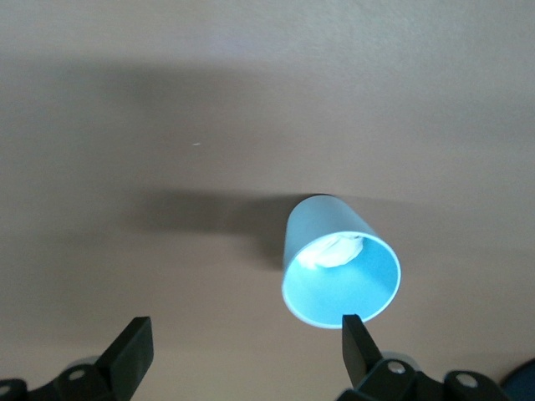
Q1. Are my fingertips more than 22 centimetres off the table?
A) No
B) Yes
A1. A

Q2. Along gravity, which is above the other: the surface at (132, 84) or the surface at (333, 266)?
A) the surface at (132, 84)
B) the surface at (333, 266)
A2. B

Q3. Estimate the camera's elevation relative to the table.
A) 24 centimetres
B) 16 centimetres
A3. A

